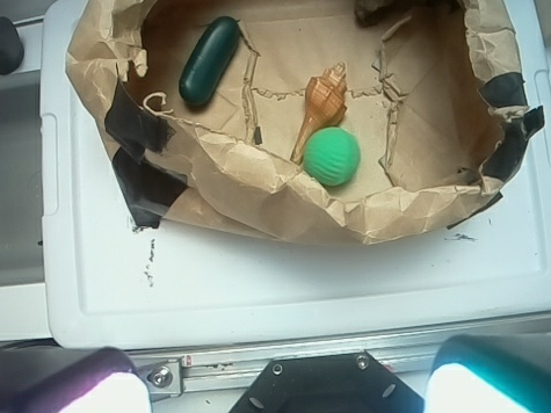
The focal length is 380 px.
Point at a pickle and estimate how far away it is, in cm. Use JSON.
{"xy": [210, 59], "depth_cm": 27.3}
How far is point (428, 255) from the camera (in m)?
0.28
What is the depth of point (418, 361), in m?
0.27
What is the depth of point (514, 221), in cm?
27.8
